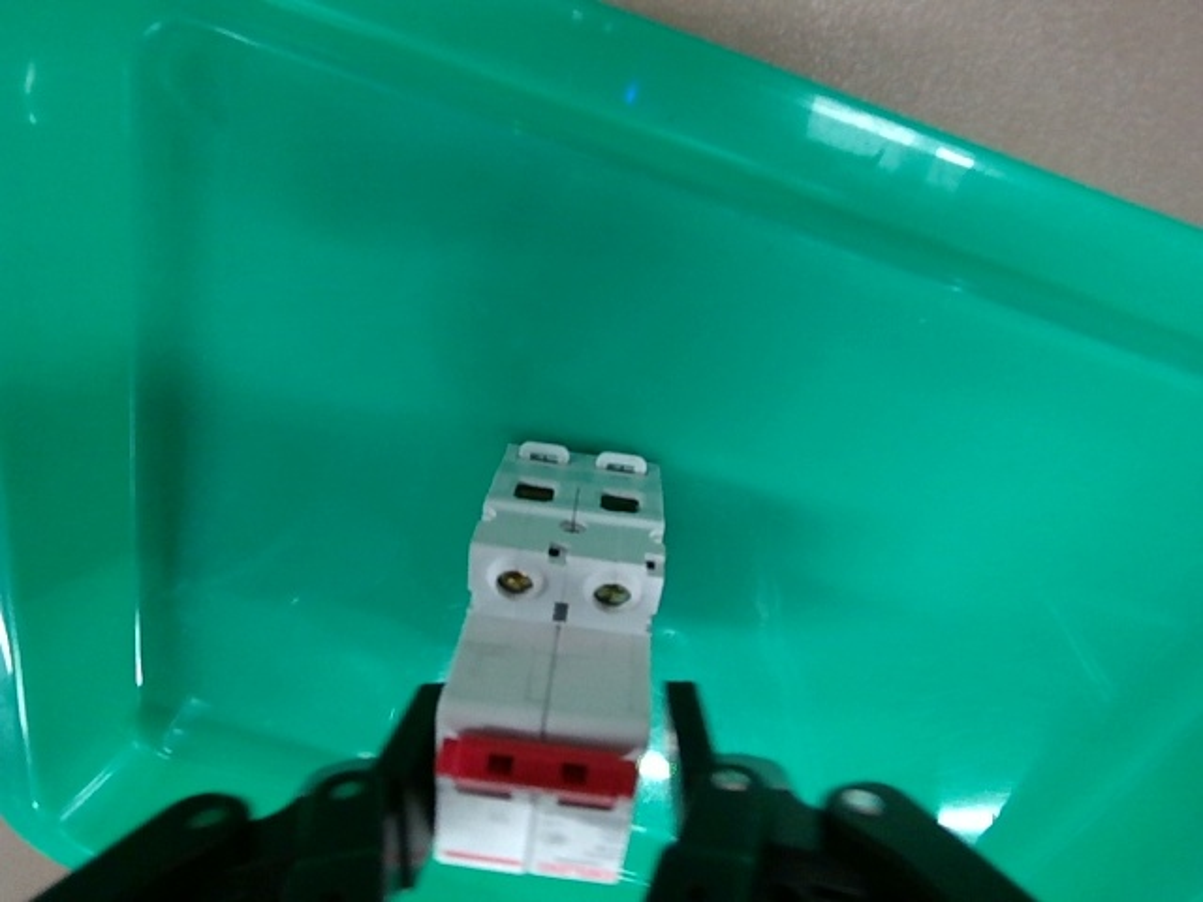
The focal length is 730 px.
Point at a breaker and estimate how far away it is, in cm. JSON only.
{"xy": [540, 737], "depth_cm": 11.9}
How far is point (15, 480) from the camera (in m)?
0.15
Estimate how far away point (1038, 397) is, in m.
0.15
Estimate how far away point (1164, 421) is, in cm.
15.5
